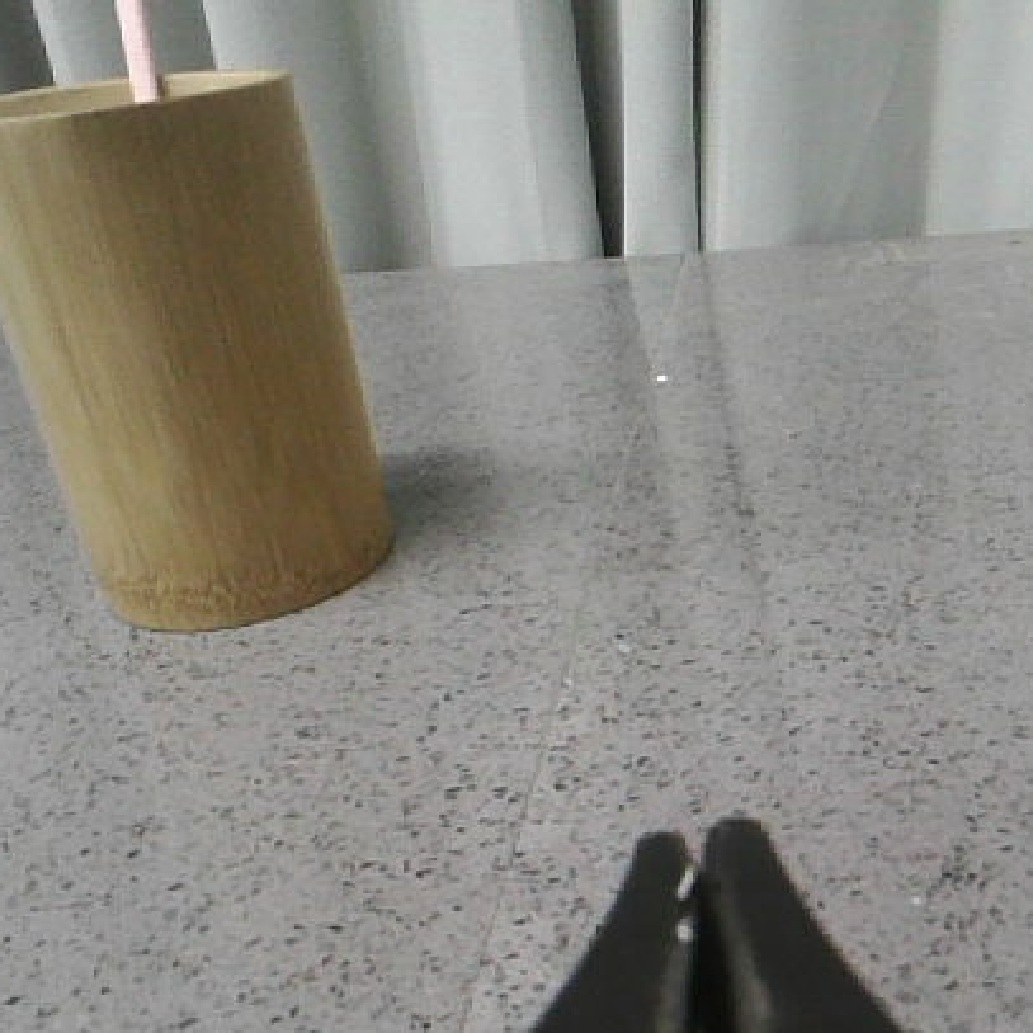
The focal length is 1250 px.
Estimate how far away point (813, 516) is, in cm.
36.0
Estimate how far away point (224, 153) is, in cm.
28.4
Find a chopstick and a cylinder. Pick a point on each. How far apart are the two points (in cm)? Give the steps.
Chopstick: at (138, 41), depth ≈ 32.5 cm
Cylinder: at (176, 343), depth ≈ 29.1 cm
Offset across the image ≈ 8.7 cm
Depth offset = 32.5 − 29.1 = 3.4 cm
Total distance = √(offset across the image² + depth offset²) = √(8.7² + 3.4²) = 9.3 cm
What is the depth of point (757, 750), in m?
0.262
